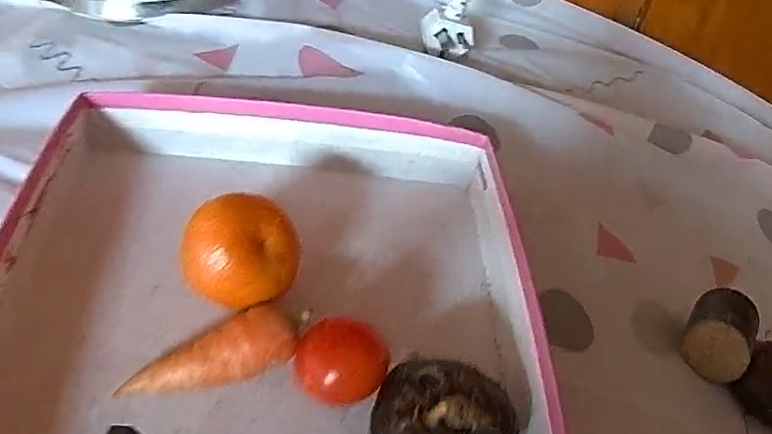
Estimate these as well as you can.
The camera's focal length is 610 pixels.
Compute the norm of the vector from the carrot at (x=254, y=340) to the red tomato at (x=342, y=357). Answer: ~2.8 cm
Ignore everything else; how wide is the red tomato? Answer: ~2.8 cm
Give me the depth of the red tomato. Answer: ~18.3 cm
